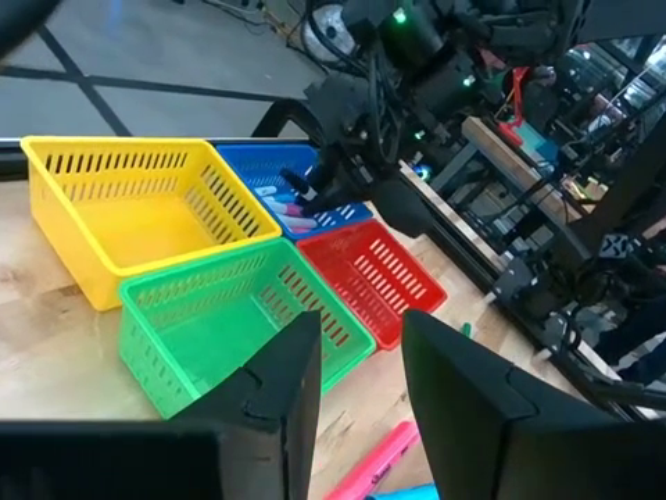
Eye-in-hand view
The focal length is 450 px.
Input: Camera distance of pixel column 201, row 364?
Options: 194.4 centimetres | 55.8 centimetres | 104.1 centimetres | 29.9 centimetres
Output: 29.9 centimetres
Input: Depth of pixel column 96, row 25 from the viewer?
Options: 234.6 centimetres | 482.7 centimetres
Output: 234.6 centimetres
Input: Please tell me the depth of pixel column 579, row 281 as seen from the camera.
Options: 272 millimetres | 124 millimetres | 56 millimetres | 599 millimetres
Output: 599 millimetres
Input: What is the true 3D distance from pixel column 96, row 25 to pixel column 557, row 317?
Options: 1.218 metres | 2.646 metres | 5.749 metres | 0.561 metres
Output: 2.646 metres
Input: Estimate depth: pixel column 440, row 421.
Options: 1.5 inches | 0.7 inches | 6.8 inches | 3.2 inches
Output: 3.2 inches
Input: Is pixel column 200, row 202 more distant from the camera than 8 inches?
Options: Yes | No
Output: Yes
